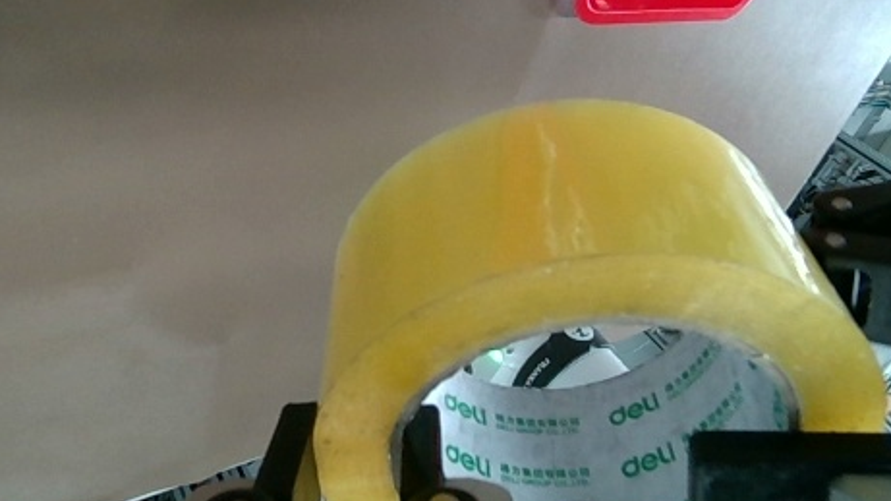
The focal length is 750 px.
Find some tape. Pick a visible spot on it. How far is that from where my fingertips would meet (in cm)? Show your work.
Where the fingertips would meet: pixel (361, 446), depth ~ 16.4 cm
Tape: pixel (549, 217), depth ~ 12.3 cm
Ahead = object depth - fingertip depth = 12.3 - 16.4 = -4.1 cm
Right of the fingertips ~ 3.4 cm
Down from the fingertips ~ -5.3 cm
Distance = sqrt(ahead**2 + right**2 + down**2) = sqrt((-4.1)**2 + 3.4**2 + (-5.3)**2) = 7.5 cm
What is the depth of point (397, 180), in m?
0.153
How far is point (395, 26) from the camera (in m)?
0.598
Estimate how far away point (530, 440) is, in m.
0.195
